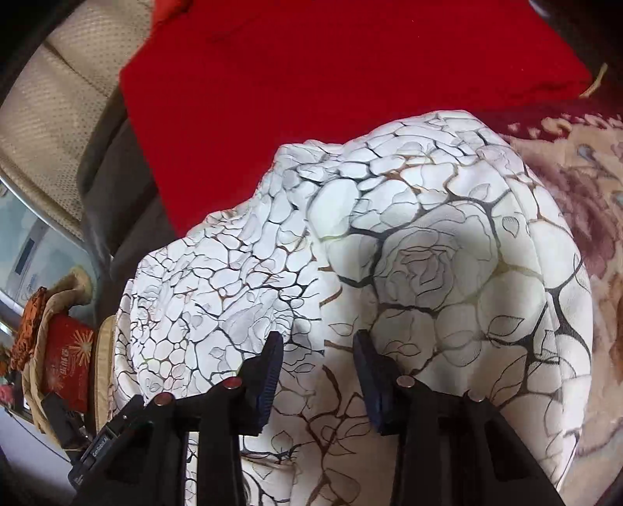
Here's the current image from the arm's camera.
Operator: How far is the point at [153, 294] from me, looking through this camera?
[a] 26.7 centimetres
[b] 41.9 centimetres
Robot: a
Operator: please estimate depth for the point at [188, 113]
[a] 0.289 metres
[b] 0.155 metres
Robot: a
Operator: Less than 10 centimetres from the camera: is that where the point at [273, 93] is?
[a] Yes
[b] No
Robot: b
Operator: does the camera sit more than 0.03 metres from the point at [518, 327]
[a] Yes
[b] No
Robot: a
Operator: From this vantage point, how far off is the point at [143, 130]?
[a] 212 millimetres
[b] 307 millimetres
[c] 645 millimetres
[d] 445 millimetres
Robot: b
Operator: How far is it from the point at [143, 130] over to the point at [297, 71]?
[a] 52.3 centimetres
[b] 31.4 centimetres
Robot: b
